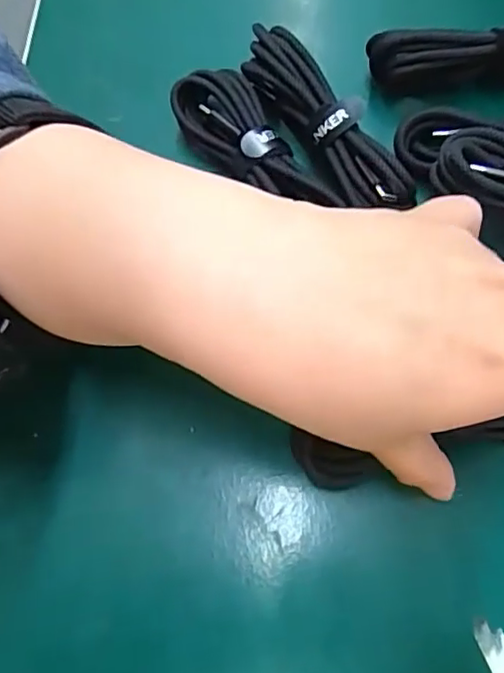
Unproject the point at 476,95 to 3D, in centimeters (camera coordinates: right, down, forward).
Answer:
(11.2, -11.8, 28.3)

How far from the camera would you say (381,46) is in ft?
0.886

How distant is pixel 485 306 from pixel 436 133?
0.135 meters

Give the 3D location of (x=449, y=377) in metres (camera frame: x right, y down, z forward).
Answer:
(0.053, 0.011, 0.148)

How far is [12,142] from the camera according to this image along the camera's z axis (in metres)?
0.185

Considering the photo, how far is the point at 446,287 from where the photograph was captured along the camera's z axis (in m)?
0.152

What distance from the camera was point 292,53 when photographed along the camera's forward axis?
0.260 metres

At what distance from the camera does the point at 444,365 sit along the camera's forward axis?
14.7cm

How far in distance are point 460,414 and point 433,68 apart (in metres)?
0.187

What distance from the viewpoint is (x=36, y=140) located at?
0.618 ft

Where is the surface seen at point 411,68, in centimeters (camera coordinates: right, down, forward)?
(7.5, -12.4, 27.2)

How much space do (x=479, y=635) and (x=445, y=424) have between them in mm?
92

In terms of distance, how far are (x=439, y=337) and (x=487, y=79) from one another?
188mm

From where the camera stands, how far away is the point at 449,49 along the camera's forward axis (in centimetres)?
26.2

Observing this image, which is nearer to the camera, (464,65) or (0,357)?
(0,357)

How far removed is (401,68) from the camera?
0.895 feet

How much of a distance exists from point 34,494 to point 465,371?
170 millimetres

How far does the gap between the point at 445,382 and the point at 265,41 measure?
188mm

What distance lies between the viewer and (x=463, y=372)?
0.488 ft
